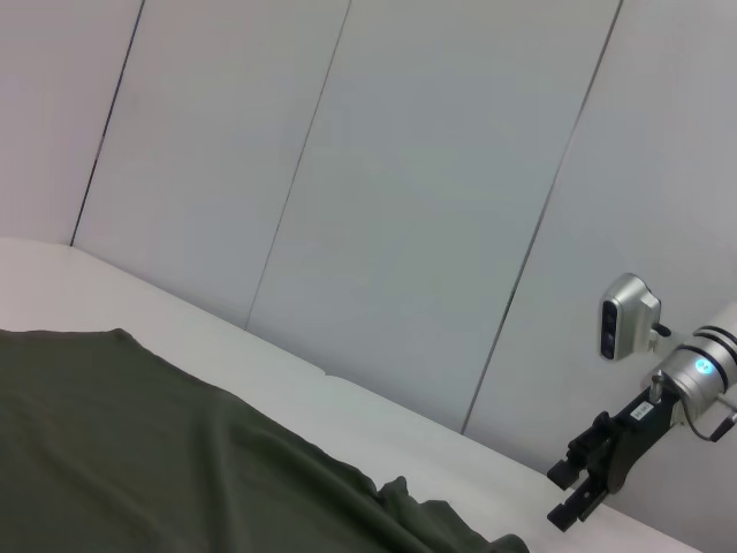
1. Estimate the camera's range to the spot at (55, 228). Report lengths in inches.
46.1 in.
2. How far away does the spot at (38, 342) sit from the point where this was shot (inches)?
The depth is 27.2 in.
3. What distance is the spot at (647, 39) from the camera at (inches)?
The spot at (647, 39) sits about 33.9 in away.
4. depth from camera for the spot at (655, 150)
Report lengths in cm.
Maybe 85.3 cm.
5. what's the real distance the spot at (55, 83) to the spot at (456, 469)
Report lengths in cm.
82.1 cm or so.
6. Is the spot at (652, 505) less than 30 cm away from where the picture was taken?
No
